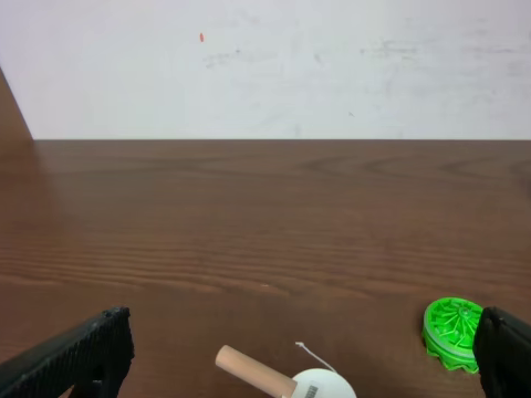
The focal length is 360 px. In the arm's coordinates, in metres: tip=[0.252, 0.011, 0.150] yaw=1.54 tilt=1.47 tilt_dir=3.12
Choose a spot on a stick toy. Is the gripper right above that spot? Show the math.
Stick toy: pixel (285, 380)
Where the gripper would land: below the image
Offset right in the image ≈ -0.010 m
Offset up in the image ≈ 0.077 m
Image right, in the arm's axes = (cos(yaw), sin(yaw)) = (cos(1.54), sin(1.54)) = (0.031, 1.000)
Image up, in the arm's axes = (-sin(yaw), cos(yaw)) = (-1.000, 0.031)
Move = offset right * image right + offset up * image up = -0.010 * (0.031, 1.000) + 0.077 * (-1.000, 0.031) = (-0.077, -0.008) m
Target = tip + move = (0.252, 0.011) + (-0.077, -0.008) = (0.175, 0.003) m
Length of the move = sqrt((-0.077)^2 + (-0.008)^2) = 0.077 m
Lined up (within 0.02 m)? 0.077 >= 0.02, so no
